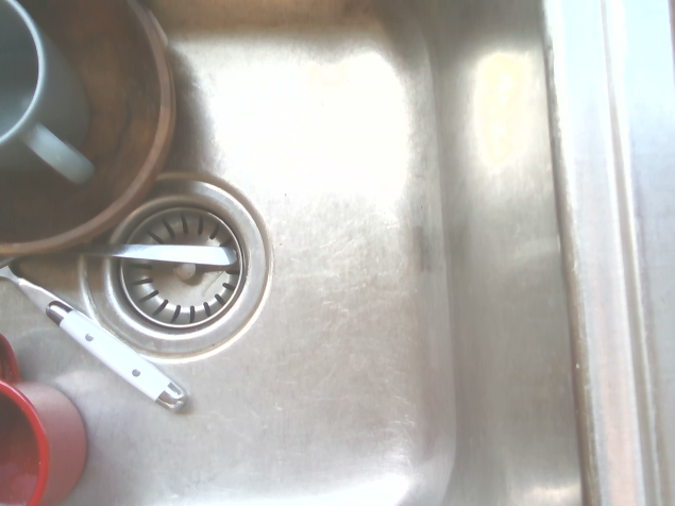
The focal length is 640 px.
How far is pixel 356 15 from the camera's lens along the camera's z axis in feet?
1.320

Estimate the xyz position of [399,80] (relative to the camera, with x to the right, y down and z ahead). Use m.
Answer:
(0.038, -0.108, 0.402)

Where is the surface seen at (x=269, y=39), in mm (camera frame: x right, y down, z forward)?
(-42, -133, 402)

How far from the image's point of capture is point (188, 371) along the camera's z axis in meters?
0.391

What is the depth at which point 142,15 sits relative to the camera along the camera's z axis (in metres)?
0.360

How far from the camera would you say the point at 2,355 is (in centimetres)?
38.4

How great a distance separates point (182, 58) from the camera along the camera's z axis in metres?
0.402

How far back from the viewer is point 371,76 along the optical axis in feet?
1.317

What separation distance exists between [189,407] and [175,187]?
13.4 centimetres

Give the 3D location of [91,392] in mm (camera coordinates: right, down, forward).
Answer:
(-147, 83, 389)

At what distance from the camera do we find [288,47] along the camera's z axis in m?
0.402

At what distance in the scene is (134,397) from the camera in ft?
1.277

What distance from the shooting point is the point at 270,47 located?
0.402 m
